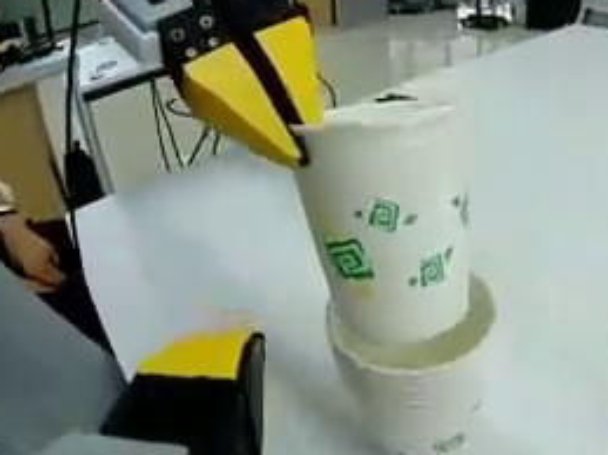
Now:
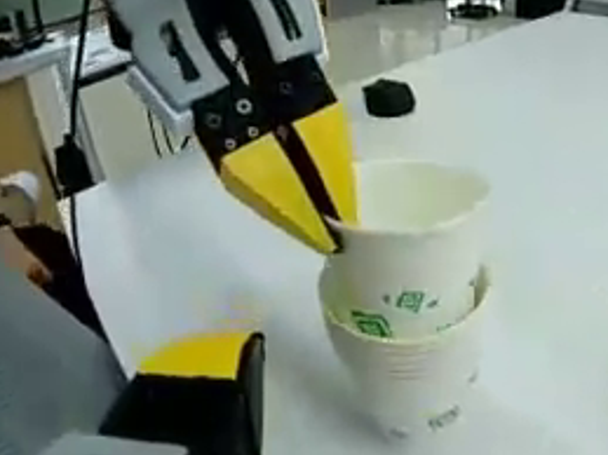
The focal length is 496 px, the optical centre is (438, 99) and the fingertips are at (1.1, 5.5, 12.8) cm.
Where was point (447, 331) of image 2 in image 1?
[453, 363]
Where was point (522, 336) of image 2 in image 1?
[527, 361]
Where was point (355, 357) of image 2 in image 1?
[362, 386]
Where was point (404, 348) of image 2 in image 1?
[410, 377]
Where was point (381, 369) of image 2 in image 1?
[388, 398]
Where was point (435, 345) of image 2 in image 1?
[440, 376]
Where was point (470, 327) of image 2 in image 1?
[476, 358]
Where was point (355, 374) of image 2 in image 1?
[362, 401]
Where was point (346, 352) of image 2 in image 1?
[353, 381]
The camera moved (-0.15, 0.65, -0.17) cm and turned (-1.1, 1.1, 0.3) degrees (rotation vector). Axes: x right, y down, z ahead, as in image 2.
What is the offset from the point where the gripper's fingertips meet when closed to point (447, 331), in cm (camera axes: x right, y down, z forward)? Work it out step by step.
Match in image 1: (453, 363)
Lens distortion: too large to triangulate
Depth by eye ≈ 17.7 cm
Right of the camera ≈ 0.3 cm
Down from the camera ≈ 9.0 cm
Offset = (right, down, depth) - fingertips = (0.3, 9.0, 17.7) - (1.1, 5.5, 12.8) = (-0.8, 3.5, 4.9) cm
Between the fingers? no
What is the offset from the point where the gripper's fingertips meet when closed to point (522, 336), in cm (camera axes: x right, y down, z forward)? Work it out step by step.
Match in image 1: (527, 361)
Lens distortion: significant, but it mostly cancels in the depth
With the camera's turn undone = (527, 361) rotated by (1.1, -1.1, -0.3) degrees = (518, 348)
Shift in y = 348 - 336 = 12 px
Pixels from centre = 348 - 99 = 249 px
Depth = (focal length * move down - pixels from centre * move ahead) / shift = (496 * 0.65 - 249 * (-0.17)) / 12 = (322.4 - (-42.33)) / 12 = 364.73 / 12 = 30.4 cm
Right of the camera ≈ 5.6 cm
Down from the camera ≈ 16.0 cm
Offset = (right, down, depth) - fingertips = (5.6, 16.0, 30.4) - (1.1, 5.5, 12.8) = (4.5, 10.5, 17.6) cm
Between the fingers? no
